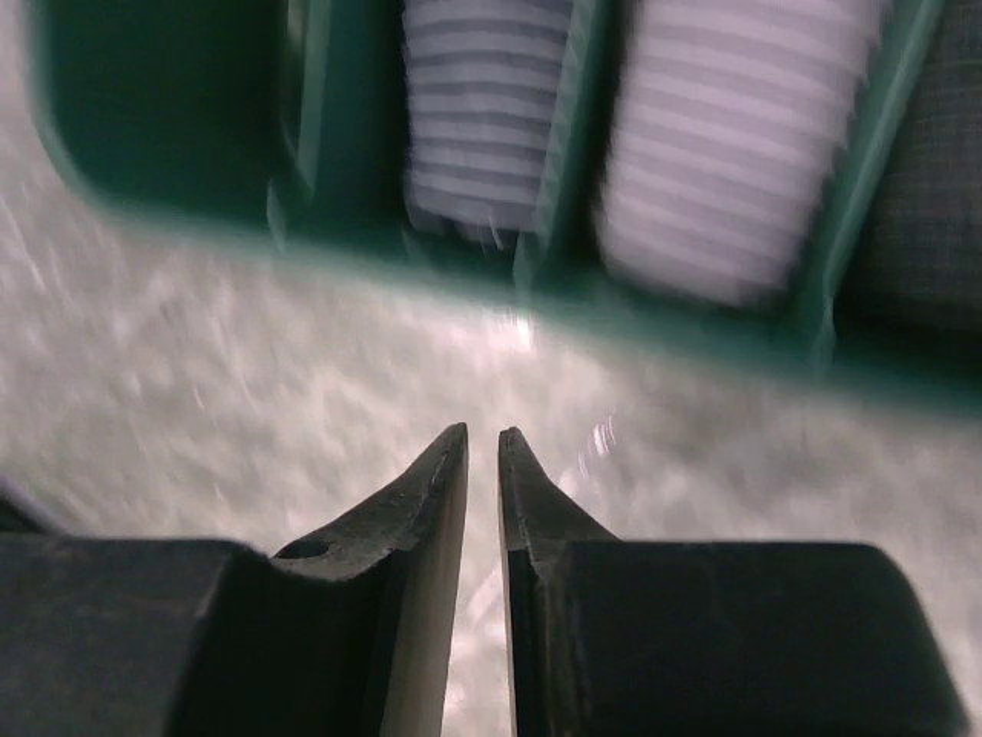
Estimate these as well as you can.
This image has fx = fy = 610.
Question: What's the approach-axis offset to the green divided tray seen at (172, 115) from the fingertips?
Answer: Roughly 7.9 cm.

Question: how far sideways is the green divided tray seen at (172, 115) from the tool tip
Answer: My estimate is 8.8 cm left.

